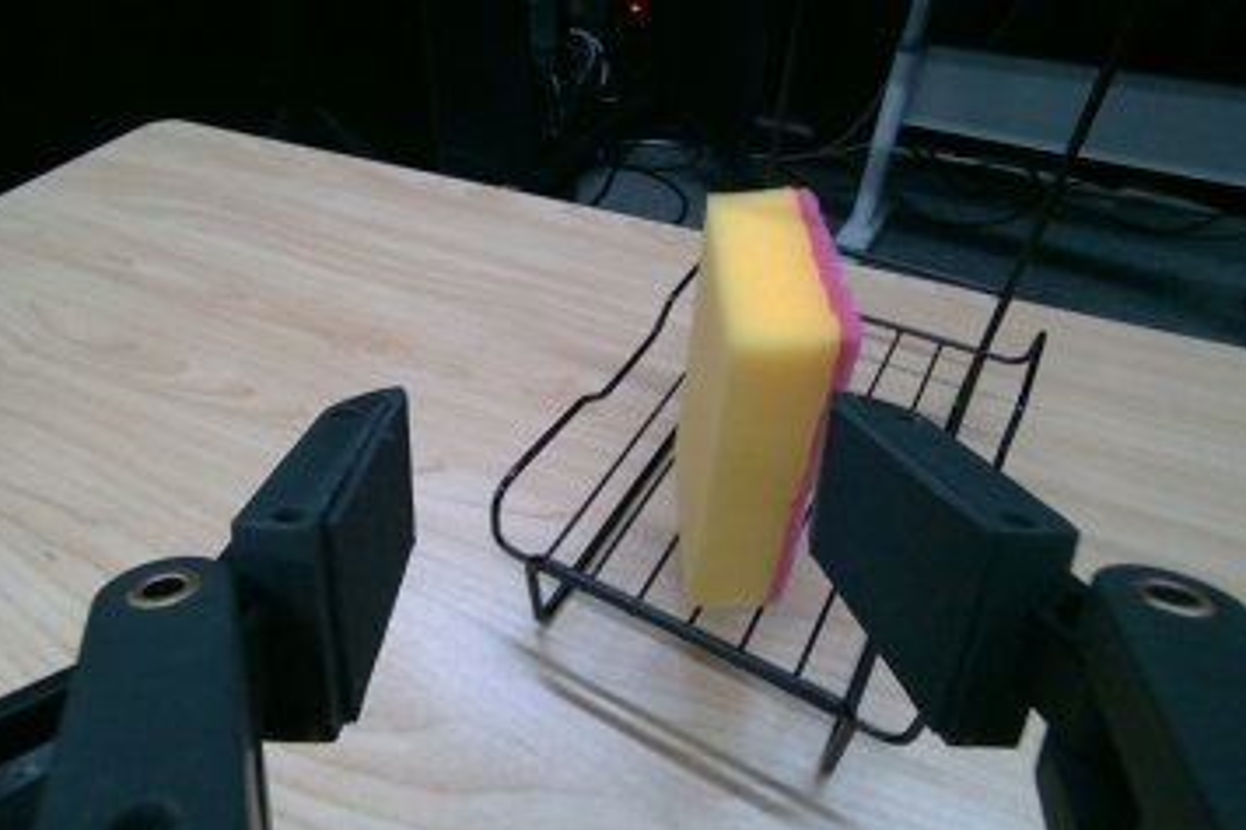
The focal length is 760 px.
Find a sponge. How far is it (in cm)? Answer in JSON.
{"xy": [778, 330], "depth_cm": 17.2}
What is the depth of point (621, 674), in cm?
26.6
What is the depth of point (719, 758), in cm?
24.4
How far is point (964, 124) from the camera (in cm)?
140.7
